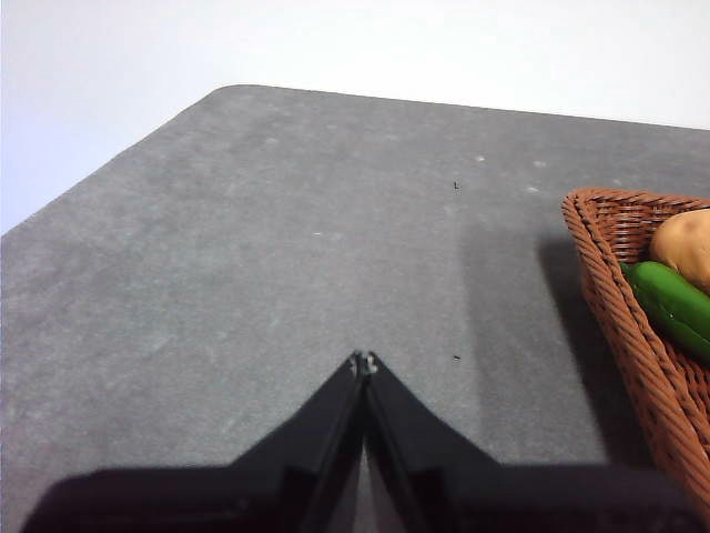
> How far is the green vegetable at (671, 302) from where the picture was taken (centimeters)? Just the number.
29.4
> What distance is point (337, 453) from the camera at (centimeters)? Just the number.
8.9
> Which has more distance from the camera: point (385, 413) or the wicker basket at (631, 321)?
wicker basket at (631, 321)
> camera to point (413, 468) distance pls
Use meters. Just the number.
0.076
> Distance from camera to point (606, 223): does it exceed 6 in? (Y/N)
Y
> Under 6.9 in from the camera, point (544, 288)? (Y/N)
N
